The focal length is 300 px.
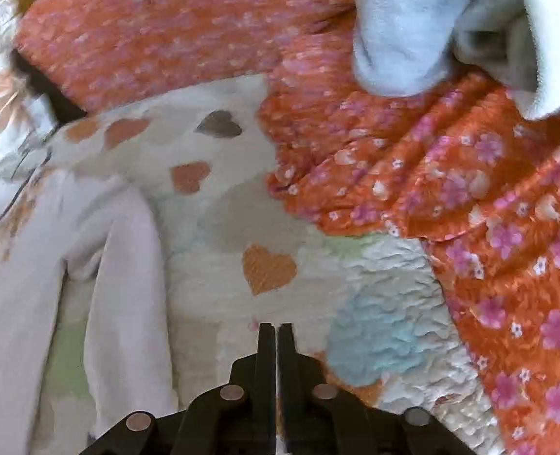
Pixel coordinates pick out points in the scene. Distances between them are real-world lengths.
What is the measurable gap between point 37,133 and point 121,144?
252mm

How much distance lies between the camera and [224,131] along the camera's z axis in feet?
1.649

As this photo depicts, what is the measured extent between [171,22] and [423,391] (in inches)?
27.92

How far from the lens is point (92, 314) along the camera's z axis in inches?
10.69

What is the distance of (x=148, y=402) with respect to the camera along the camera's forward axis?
230 millimetres

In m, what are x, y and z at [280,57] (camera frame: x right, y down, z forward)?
(0.003, -0.369, 0.575)

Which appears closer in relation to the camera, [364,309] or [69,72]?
[364,309]

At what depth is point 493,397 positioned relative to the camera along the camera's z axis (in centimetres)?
21.8

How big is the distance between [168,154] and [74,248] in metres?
0.217

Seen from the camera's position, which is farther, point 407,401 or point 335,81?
point 335,81

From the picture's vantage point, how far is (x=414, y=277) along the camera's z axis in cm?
32.5

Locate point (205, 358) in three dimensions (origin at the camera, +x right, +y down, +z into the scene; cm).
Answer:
(-7.2, 12.6, 26.5)

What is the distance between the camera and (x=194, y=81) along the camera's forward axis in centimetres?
58.3

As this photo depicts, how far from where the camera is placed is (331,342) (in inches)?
10.86

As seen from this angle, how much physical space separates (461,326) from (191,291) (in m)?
0.306

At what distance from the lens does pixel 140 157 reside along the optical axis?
45.7 cm

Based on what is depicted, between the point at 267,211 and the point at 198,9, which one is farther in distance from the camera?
the point at 198,9
